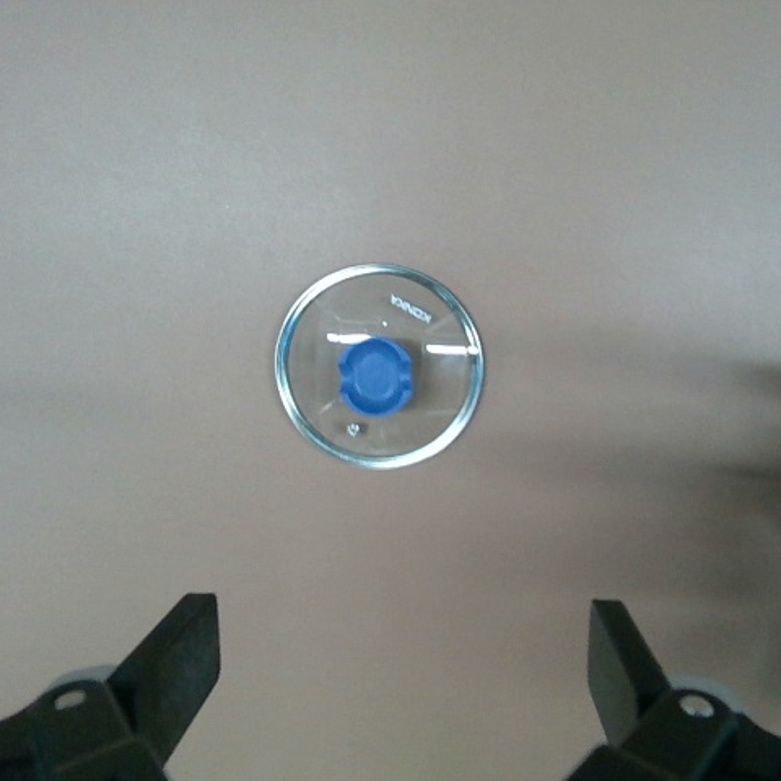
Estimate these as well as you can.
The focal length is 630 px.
am I lined up on the lid seen at 379,350 to within 5 centimetres -> No.
Along the gripper's forward direction, how far do the fingertips have left to the lid seen at 379,350? In cm, please. -> Around 31.9 centimetres.
